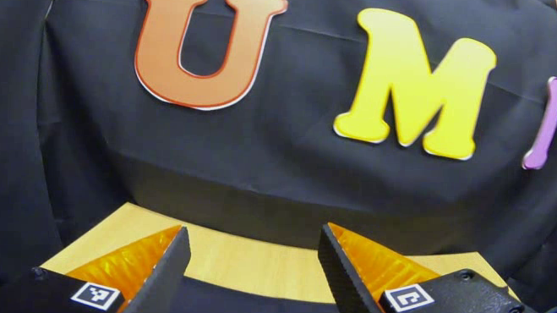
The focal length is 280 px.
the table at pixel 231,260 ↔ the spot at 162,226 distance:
20.1 centimetres.
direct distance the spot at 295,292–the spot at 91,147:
60.2 centimetres.
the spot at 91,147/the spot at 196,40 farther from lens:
The spot at 91,147.
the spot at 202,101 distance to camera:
49.8 centimetres.
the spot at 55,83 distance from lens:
46.9 centimetres.
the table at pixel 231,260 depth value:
57.6 centimetres.
